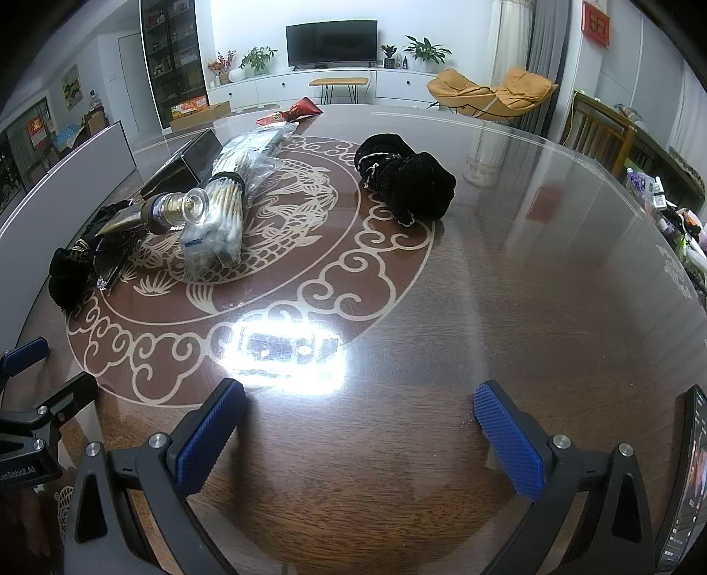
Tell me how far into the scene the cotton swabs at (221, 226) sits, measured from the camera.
14.3 cm.

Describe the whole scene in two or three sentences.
A glossy table with a decorative pattern of pale swirls fills most of the view, with a black fabric bundle and a clear plastic bag among the things on it. Gripper fingers with blue pads reach in from the bottom edge. Behind the table is a living room with a television, green plants and a tan chair.

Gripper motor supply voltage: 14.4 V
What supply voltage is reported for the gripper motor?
14.4 V

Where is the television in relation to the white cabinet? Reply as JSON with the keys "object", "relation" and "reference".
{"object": "television", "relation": "on", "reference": "white cabinet"}

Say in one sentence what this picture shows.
A gripper with blue pads is held over a shiny brown table with a few small items on it, in a bright living room.

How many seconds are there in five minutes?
300 seconds

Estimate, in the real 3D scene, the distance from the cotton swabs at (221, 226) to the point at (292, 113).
30.9 cm.

